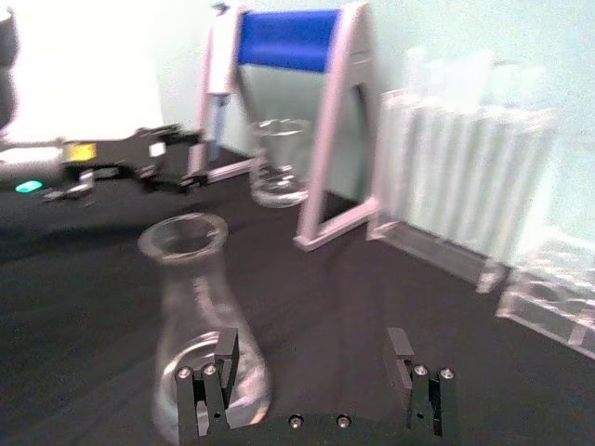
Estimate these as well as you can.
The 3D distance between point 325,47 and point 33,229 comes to 0.463 m.
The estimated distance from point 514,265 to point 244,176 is 0.458 m.
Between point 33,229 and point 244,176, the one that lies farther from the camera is point 244,176.
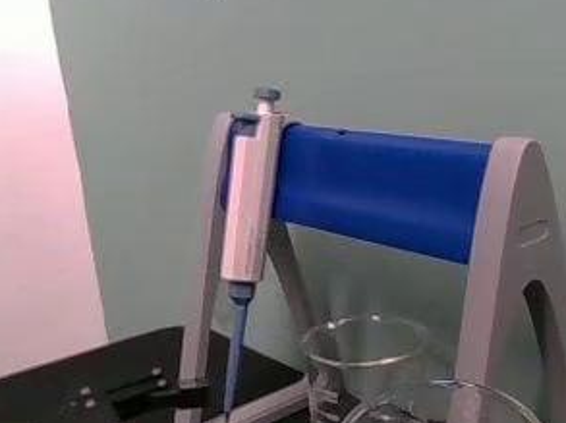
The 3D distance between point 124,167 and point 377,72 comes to 0.498 m.
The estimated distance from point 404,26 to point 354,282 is 0.234 m.
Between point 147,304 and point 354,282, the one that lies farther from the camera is point 147,304.
